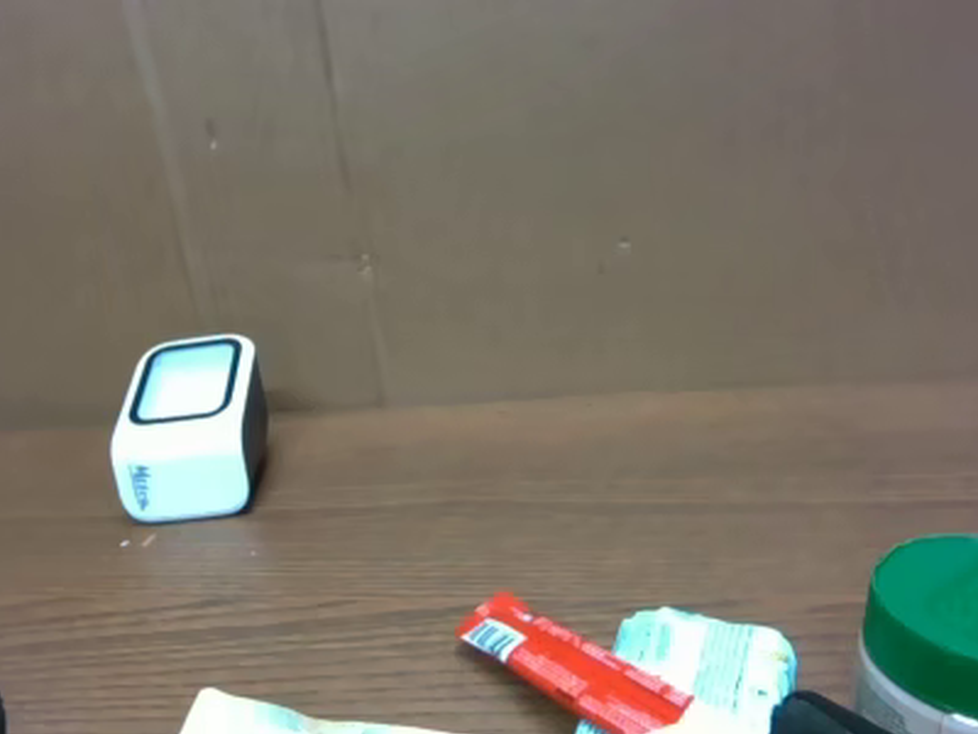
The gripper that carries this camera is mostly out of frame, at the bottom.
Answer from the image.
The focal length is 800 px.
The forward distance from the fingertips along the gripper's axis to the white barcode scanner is 39.0 cm.
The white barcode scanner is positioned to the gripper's left.
